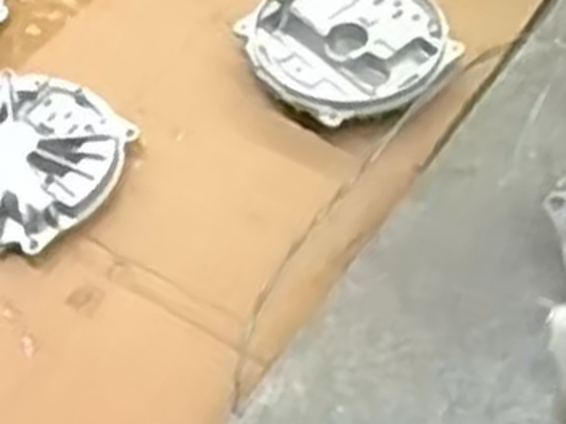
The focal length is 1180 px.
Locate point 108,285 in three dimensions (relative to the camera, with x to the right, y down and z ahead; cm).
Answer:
(-8.8, 3.7, 59.1)

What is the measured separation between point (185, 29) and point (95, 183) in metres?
0.141

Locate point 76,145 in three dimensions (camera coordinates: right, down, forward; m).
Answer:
(-0.109, -0.035, 0.623)

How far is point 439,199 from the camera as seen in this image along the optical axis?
53.1 centimetres

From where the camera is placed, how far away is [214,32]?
701 millimetres

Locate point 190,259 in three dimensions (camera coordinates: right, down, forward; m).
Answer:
(-0.047, 0.024, 0.601)

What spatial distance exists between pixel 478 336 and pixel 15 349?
229 millimetres

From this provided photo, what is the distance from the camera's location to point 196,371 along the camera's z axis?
552 mm

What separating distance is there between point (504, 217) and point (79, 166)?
8.71 inches

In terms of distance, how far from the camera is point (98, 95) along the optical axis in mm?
655

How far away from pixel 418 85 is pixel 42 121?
0.678 feet

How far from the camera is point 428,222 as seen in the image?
523 millimetres

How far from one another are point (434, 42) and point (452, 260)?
19.4 centimetres

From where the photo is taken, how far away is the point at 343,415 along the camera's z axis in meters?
0.470

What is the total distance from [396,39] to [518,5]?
9.5 cm

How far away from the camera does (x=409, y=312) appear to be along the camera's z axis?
19.51 inches

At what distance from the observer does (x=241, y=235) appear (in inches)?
24.01

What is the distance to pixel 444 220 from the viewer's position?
52.2 centimetres
